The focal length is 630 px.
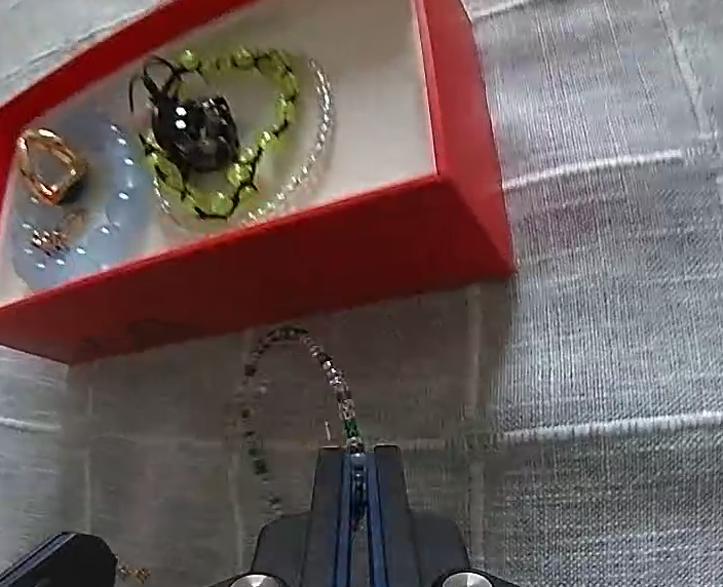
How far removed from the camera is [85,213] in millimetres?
191

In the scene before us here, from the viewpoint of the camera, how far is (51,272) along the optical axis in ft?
0.621

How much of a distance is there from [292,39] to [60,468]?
0.177 meters

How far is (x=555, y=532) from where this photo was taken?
0.143 metres

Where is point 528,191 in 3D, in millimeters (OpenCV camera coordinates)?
(46, -28, 170)

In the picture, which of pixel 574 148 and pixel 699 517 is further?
pixel 574 148

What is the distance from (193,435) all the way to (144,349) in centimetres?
4.0

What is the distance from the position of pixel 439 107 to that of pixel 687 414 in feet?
0.301

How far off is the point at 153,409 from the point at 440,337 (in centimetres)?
10.3

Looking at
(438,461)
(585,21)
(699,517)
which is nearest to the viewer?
(699,517)

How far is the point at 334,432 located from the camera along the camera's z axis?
0.572 feet

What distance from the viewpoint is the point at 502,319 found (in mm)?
164

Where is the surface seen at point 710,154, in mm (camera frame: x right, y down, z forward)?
(95, -38, 151)

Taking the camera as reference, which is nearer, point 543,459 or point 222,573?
point 543,459

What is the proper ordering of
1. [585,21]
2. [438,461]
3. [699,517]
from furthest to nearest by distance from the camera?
[585,21] → [438,461] → [699,517]

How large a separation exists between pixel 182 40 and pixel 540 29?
4.58 inches

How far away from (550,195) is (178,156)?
0.337 feet

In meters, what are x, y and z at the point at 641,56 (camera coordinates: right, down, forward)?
(0.084, -0.071, 0.168)

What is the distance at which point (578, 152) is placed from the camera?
0.167 meters

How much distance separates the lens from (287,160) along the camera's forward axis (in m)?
0.163

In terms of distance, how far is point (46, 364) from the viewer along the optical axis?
0.237 meters

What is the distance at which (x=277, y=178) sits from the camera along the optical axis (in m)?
0.163
